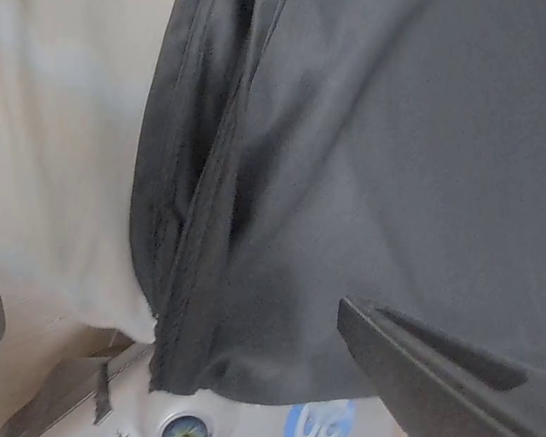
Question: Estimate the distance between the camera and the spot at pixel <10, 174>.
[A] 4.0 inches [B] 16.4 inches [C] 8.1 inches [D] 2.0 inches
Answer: [A] 4.0 inches

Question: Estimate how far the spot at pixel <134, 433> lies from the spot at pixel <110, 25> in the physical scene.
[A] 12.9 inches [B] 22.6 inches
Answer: [A] 12.9 inches

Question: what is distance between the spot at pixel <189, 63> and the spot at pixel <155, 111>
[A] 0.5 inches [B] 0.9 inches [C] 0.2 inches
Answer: [B] 0.9 inches

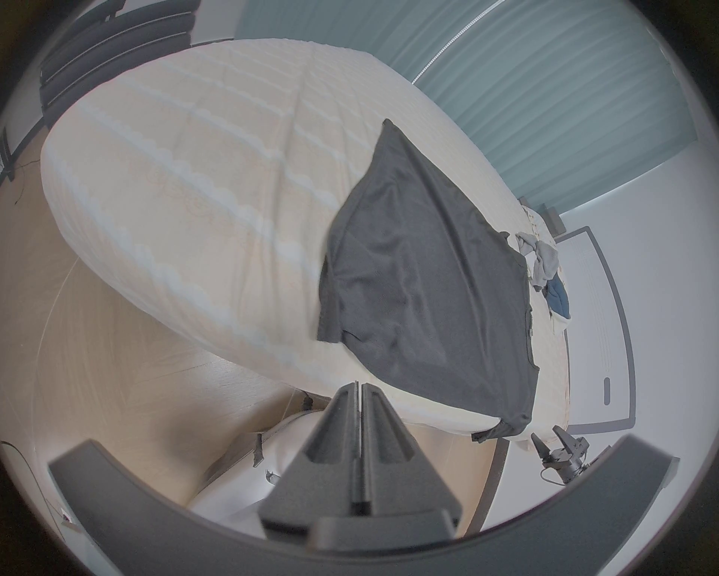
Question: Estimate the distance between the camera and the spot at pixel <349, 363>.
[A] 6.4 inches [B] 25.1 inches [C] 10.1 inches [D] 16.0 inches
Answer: [A] 6.4 inches

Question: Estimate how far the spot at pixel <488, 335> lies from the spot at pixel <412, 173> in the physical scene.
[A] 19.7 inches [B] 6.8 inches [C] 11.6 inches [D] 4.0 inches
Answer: [C] 11.6 inches

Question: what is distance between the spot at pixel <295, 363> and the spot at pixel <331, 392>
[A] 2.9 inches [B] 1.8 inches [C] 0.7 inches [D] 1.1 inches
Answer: [B] 1.8 inches

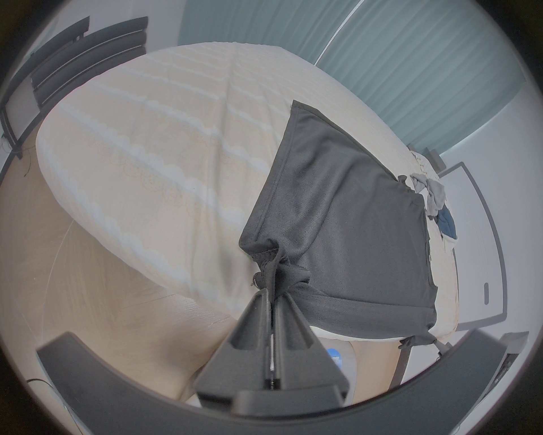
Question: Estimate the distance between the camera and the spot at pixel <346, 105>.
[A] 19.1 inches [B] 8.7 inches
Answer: [A] 19.1 inches

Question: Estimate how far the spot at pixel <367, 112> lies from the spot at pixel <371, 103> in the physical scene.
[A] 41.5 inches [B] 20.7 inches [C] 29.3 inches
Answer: [C] 29.3 inches

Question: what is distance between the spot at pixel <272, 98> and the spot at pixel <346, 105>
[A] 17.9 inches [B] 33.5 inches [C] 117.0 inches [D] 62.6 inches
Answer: [A] 17.9 inches

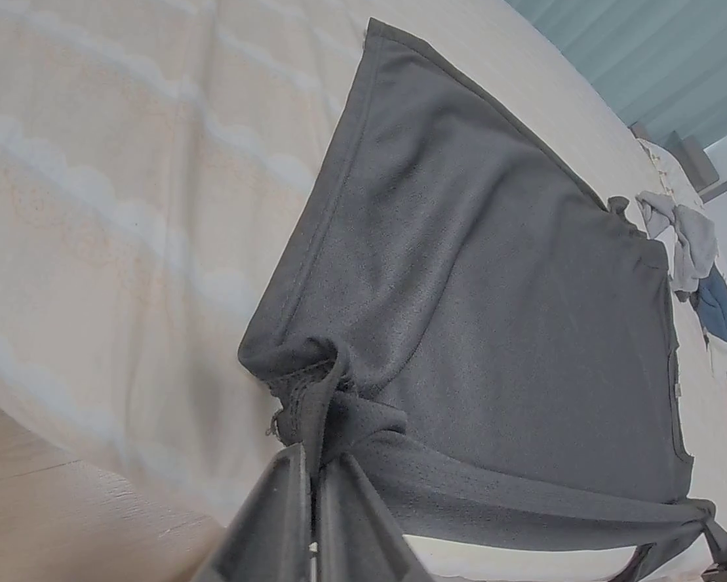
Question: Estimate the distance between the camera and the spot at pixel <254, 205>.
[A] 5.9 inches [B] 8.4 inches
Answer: [A] 5.9 inches

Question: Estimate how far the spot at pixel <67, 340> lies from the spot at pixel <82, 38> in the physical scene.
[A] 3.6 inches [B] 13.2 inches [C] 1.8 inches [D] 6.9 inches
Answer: [D] 6.9 inches

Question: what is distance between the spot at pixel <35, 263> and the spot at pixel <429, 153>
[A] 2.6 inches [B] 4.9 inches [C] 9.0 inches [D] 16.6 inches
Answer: [C] 9.0 inches

